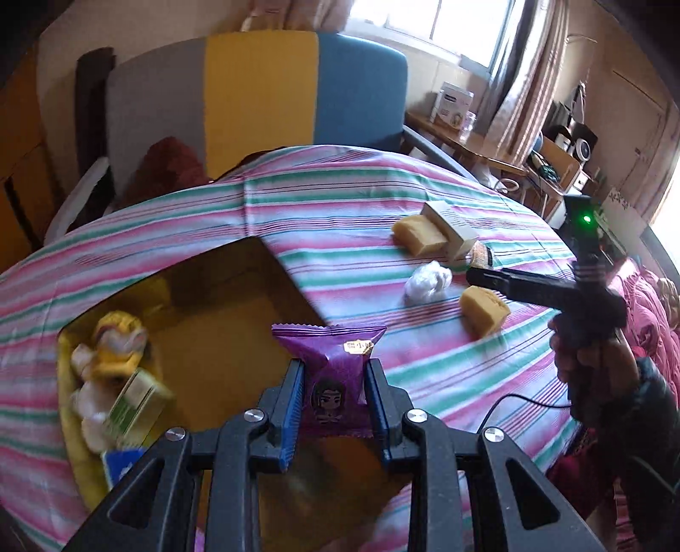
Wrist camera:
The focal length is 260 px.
[request] Need depth of the open box at (213,276) from the camera.
[reply] It's 27.3 centimeters away.
[request] What's the depth of the purple snack packet at (327,340) in this frame?
[reply] 13.1 centimeters from the camera.
[request] Which of point (211,190) and point (287,500) is the camera farther from?
[reply] I think point (211,190).
[request] Give me the depth of point (270,153).
[reply] It's 46.8 centimeters away.
[request] How much distance separates the camera from point (243,254)?
[reply] Around 27.8 centimeters.
[request] Okay, point (448,253) versus point (138,424): which one's closer to the camera?
[reply] Point (138,424), it seems.
[request] Can you tell how far point (378,143) is from the camera?
[reply] 88.4 centimeters from the camera.
